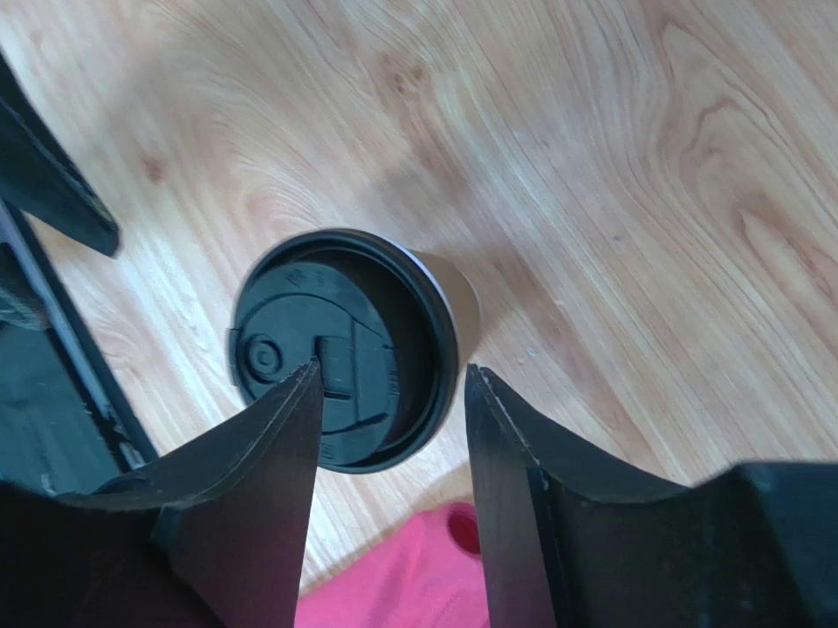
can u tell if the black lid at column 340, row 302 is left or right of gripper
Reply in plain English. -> Left.
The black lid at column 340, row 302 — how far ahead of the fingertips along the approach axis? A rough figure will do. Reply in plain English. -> 0.03 m or so.
